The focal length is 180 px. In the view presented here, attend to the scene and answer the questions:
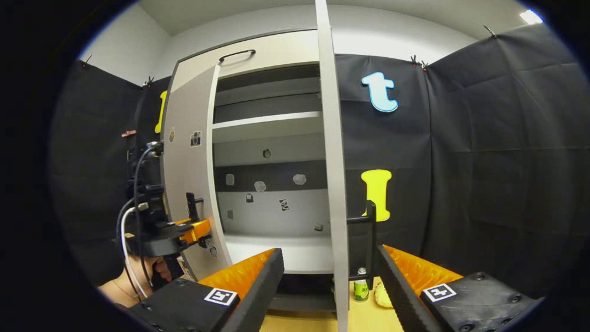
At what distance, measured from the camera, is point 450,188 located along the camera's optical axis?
1.771ft

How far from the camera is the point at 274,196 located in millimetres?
627

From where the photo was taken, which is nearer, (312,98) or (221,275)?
(221,275)

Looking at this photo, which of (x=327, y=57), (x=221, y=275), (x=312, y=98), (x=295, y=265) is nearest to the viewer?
(x=221, y=275)

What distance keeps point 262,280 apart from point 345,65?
945 mm

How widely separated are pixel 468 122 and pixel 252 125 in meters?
0.823

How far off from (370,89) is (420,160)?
1.472ft

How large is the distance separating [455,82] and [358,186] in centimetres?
78.2

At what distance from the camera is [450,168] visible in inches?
21.51

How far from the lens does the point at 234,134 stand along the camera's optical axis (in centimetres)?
50.8

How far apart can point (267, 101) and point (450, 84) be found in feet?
2.796

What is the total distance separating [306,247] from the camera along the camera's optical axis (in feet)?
1.640

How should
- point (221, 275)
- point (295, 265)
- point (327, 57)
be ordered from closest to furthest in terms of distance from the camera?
1. point (221, 275)
2. point (327, 57)
3. point (295, 265)

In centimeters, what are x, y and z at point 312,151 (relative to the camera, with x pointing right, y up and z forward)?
(5.8, 5.4, 59.8)

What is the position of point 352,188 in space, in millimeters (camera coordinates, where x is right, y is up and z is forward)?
(244, -111, 728)

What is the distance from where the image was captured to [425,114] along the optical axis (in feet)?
2.146

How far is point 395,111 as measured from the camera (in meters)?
0.696

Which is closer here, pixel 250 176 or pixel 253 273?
pixel 253 273

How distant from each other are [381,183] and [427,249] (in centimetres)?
47.6

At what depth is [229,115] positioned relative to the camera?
0.642m

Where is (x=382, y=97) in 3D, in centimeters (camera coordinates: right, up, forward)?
(39.9, 38.3, 71.1)

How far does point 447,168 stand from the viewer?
1.841ft

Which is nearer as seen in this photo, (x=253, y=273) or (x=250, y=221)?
(x=253, y=273)
